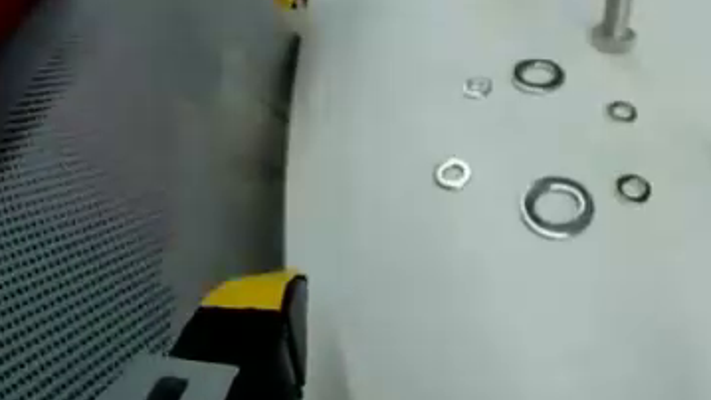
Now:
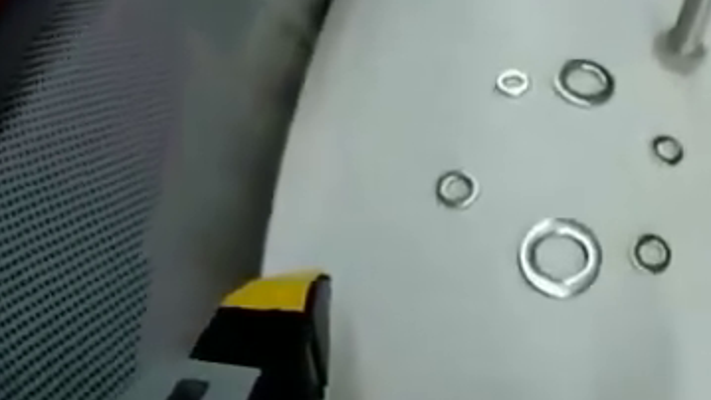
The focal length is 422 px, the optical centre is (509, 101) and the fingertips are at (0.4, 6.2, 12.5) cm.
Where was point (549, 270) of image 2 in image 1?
[548, 217]
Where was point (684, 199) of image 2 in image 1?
[647, 145]
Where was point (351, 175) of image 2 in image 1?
[354, 182]
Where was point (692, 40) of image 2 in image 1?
[621, 26]
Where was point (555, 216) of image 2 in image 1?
[543, 177]
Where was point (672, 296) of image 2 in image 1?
[658, 220]
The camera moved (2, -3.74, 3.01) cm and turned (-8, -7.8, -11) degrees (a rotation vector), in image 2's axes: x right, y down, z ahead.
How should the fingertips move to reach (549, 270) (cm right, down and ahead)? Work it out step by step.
Match in image 1: (548, 217)
Lens distortion: small
Without the rotation = (548, 217) rotated by (8, 7.8, 11) degrees = (587, 168)
Parallax in y = 168 − 270 = -102 px
Pixels from centre = 168 − 101 = 67 px
Depth = (focal length × move down − pixels from centre × move ahead) ÷ parallax = (422 × (-3.74) − 67 × 3.01) ÷ (-102) = (-1578.28 − 201.67) ÷ (-102) = -1779.95 ÷ (-102) = 17.5 cm
Right of the camera ≈ 1.8 cm
Down from the camera ≈ 7.4 cm
From the fingertips = (right, down, depth) − fingertips = (1.8, 7.4, 17.5) − (0.4, 6.2, 12.5) = (1.4, 1.2, 5.0) cm
Between the fingers? no
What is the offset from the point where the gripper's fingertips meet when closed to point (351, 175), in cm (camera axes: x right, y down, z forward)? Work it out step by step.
Match in image 1: (354, 182)
Lens distortion: small
Without the rotation = (354, 182) rotated by (8, 7.8, 11) degrees = (411, 96)
Parallax in y = 96 − 175 = -79 px
Pixels from centre = 96 − 101 = -5 px
Depth = (focal length × move down − pixels from centre × move ahead) ÷ parallax = (422 × (-3.74) − (-5) × 3.01) ÷ (-79) = (-1578.28 − (-15.05)) ÷ (-79) = -1563.23 ÷ (-79) = 19.8 cm
Right of the camera ≈ -7.9 cm
Down from the camera ≈ 3.7 cm
From the fingertips = (right, down, depth) − fingertips = (-7.9, 3.7, 19.8) − (0.4, 6.2, 12.5) = (-8.3, -2.5, 7.3) cm
Between the fingers? no
